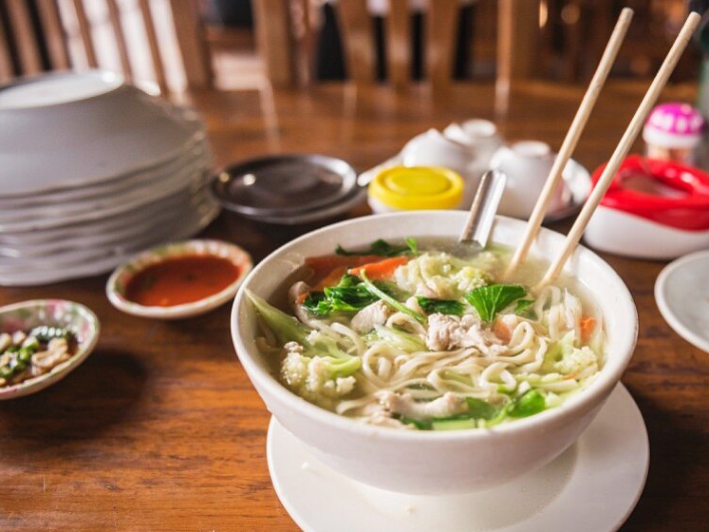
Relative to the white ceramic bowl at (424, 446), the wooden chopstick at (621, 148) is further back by 8.2 cm.
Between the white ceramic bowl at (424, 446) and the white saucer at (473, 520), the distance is 7.1 cm.
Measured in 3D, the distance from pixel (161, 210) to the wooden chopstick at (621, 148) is 37.3 cm.
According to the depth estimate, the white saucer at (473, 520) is 36.7 cm from the camera.
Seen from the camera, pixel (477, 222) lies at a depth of 47.0 cm.
